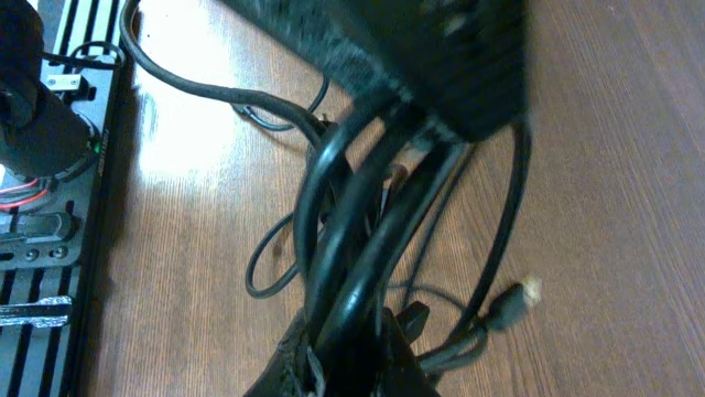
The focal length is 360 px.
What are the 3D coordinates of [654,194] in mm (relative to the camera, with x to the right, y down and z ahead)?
(308, -3, 357)

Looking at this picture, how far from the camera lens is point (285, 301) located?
29.3 centimetres

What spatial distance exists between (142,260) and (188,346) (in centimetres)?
8.2

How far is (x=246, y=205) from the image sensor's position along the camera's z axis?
0.321 metres

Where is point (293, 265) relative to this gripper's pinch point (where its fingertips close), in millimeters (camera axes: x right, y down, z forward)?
(-47, 22, 208)

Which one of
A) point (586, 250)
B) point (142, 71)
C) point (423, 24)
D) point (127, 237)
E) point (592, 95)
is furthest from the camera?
point (592, 95)

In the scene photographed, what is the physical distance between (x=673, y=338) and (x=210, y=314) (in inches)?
15.37

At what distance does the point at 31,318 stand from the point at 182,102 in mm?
217

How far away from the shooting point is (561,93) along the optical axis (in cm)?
39.6

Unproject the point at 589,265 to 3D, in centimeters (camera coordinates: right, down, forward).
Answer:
(21.9, 6.2, 32.3)

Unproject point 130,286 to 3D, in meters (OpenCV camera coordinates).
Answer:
(-0.178, 0.072, 0.289)

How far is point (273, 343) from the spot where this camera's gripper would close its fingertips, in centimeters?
21.1

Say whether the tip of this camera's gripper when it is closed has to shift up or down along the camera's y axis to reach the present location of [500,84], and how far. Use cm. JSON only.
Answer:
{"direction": "up", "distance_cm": 5.3}

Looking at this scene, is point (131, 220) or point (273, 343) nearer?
point (273, 343)

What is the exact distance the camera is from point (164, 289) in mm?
290

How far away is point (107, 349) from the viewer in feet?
0.890

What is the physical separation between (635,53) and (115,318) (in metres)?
0.612

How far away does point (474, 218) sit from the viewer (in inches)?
13.07

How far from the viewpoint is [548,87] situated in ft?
1.305

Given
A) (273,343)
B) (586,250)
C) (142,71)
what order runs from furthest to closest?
(142,71) → (586,250) → (273,343)

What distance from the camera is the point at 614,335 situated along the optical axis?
0.989ft

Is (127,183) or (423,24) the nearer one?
(423,24)

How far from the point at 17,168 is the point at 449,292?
0.347 metres

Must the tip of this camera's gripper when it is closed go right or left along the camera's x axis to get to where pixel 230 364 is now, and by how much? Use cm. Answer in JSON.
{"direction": "left", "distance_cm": 9.1}

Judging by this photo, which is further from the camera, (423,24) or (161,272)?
(161,272)

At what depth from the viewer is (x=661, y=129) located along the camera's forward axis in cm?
38.8

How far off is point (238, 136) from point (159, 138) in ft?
0.245
